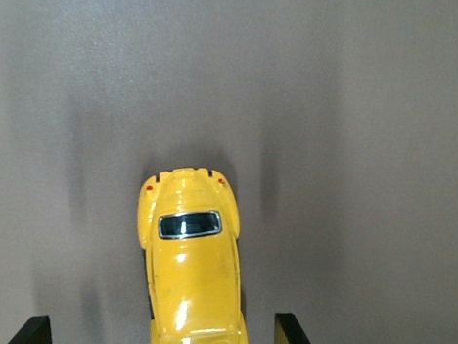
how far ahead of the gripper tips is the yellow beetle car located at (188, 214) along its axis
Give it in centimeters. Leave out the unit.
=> 0.8
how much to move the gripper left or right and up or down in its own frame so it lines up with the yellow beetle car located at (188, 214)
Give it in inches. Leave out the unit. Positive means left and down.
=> [-0.4, -1.8]
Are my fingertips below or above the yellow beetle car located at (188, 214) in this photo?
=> below
